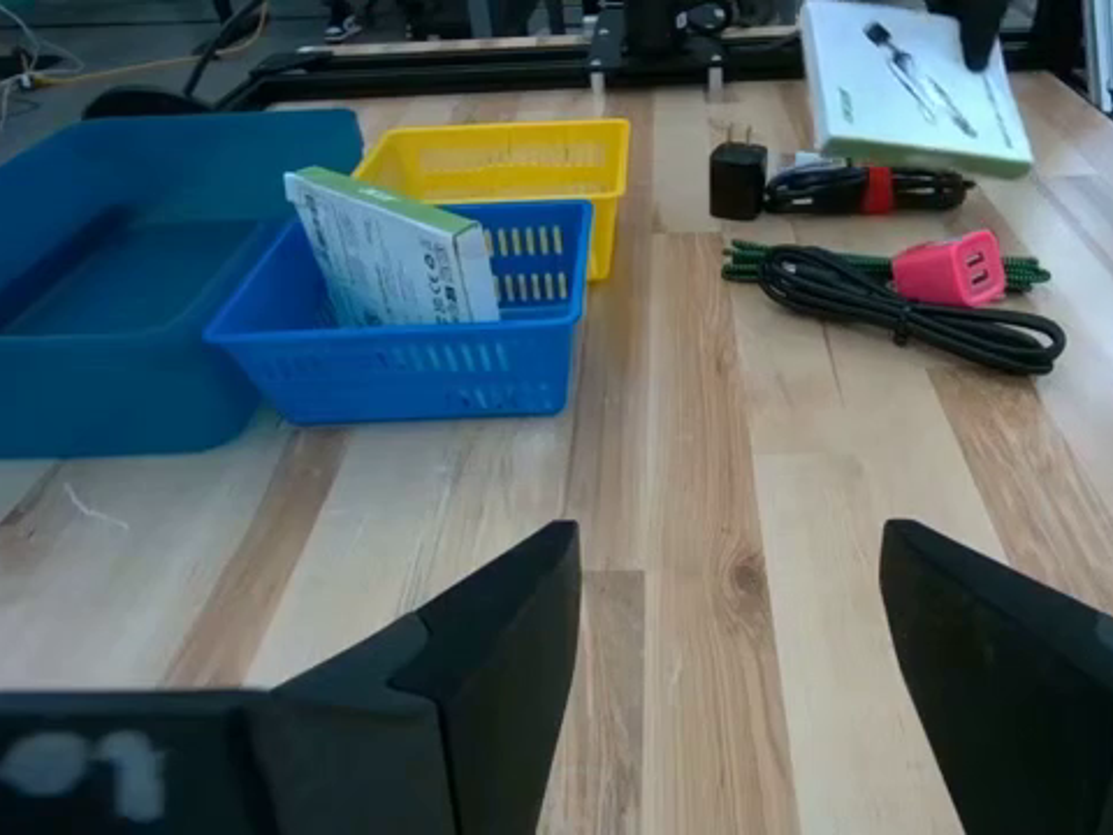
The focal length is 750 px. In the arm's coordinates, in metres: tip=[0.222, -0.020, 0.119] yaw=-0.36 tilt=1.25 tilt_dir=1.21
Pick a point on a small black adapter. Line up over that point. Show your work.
Small black adapter: pixel (740, 179)
Where the gripper would land: below the picture
Error right in the picture ~ 0.032 m
Error up in the picture ~ 0.388 m
Picture right, in the arm's axes = (cos(yaw), sin(yaw)) = (cos(-0.36), sin(-0.36)) = (0.936, -0.352)
Picture up, in the arm's axes = (-sin(yaw), cos(yaw)) = (0.352, 0.936)
Move = error right * picture right + error up * picture up = 0.032 * (0.936, -0.352) + 0.388 * (0.352, 0.936) = (0.167, 0.352) m
Goal = tip + move = (0.222, -0.020) + (0.167, 0.352) = (0.389, 0.332) m
Length of the move = sqrt(0.167**2 + 0.352**2) = 0.390 m
Lined up already (within 0.02 m)? 0.390 >= 0.02, so no
